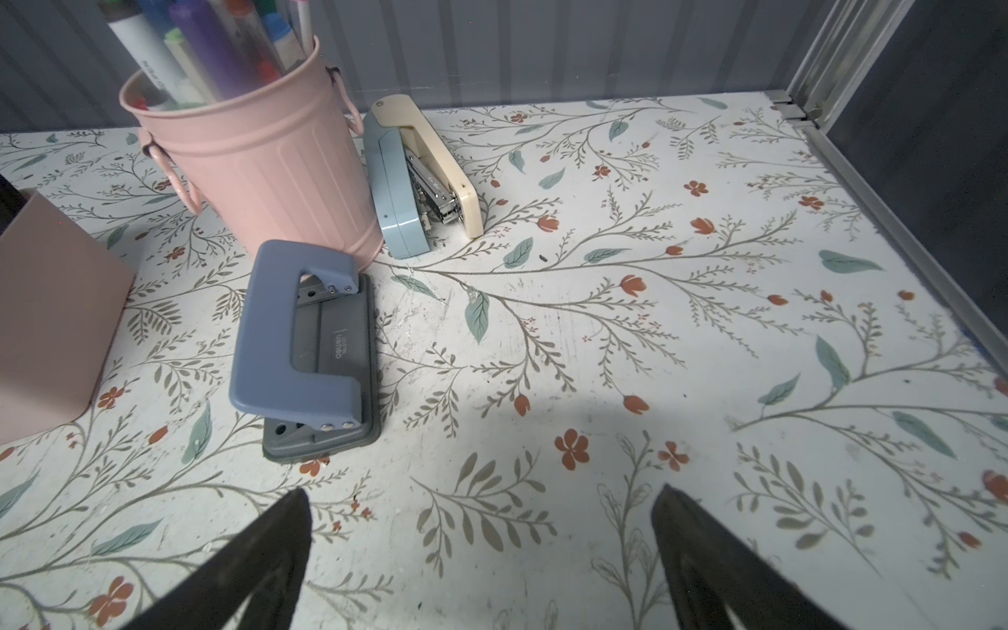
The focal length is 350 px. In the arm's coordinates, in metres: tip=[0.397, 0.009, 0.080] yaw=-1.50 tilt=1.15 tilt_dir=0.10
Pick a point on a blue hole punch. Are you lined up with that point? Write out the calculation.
Blue hole punch: pixel (305, 349)
Where the gripper would land, going straight down: (500, 550)
Gap right in the picture: about -0.111 m
Gap up in the picture: about 0.089 m
Picture right, in the arm's axes = (cos(yaw), sin(yaw)) = (cos(-1.50), sin(-1.50)) = (0.071, -0.997)
Picture up, in the arm's axes = (-sin(yaw), cos(yaw)) = (0.997, 0.071)
Move = gap right * picture right + gap up * picture up = -0.111 * (0.071, -0.997) + 0.089 * (0.997, 0.071) = (0.081, 0.117) m
Goal = tip + move = (0.397, 0.009) + (0.081, 0.117) = (0.478, 0.126) m
Distance to move = sqrt(0.081^2 + 0.117^2) = 0.142 m
Lined up (within 0.02 m)? 0.142 >= 0.02, so no
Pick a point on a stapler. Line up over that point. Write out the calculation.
Stapler: pixel (420, 175)
Where the gripper would land, going straight down: (500, 550)
Gap right in the picture: about -0.055 m
Gap up in the picture: about 0.209 m
Picture right, in the arm's axes = (cos(yaw), sin(yaw)) = (cos(-1.50), sin(-1.50)) = (0.071, -0.997)
Picture up, in the arm's axes = (-sin(yaw), cos(yaw)) = (0.997, 0.071)
Move = gap right * picture right + gap up * picture up = -0.055 * (0.071, -0.997) + 0.209 * (0.997, 0.071) = (0.204, 0.070) m
Goal = tip + move = (0.397, 0.009) + (0.204, 0.070) = (0.601, 0.079) m
Distance to move = sqrt(0.204^2 + 0.070^2) = 0.216 m
Lined up to begin with (within 0.02 m)? 0.216 >= 0.02, so no
